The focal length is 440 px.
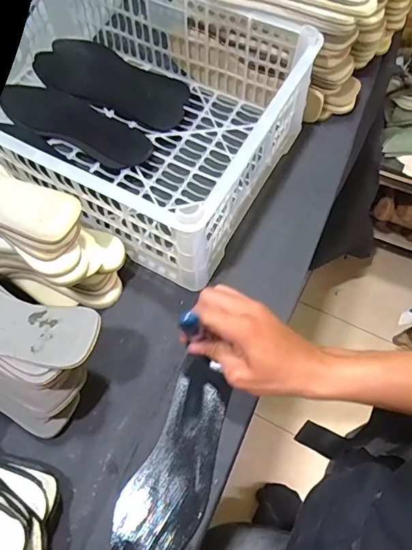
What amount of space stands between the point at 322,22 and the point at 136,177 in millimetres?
296

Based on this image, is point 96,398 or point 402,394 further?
point 96,398

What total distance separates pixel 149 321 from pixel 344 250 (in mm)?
875

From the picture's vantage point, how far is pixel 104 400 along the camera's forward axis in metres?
0.475

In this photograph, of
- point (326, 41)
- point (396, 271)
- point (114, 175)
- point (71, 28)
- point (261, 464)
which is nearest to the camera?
point (326, 41)

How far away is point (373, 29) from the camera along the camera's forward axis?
61.3cm

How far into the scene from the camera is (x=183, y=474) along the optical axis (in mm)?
442

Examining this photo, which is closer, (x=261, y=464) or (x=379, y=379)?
(x=379, y=379)

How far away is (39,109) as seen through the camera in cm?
64.5

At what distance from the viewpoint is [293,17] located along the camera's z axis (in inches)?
20.70

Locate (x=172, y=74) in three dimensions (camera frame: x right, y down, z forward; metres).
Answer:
(-0.051, -0.308, 0.676)

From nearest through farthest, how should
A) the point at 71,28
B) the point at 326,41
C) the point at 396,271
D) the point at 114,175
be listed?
the point at 326,41, the point at 114,175, the point at 71,28, the point at 396,271

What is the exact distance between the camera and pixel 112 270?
493mm

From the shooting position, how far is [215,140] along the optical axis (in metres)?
0.628

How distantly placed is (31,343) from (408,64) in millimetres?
1058

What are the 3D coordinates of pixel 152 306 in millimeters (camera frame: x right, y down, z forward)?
(-64, 37, 523)

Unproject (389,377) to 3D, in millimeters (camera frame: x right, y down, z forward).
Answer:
(161, 89, 384)

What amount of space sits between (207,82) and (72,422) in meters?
0.506

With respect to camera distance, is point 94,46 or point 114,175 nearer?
point 114,175

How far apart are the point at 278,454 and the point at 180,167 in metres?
0.923

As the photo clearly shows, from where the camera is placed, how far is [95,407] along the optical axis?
0.470 m

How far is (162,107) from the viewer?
647 millimetres

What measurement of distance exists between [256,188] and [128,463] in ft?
1.210
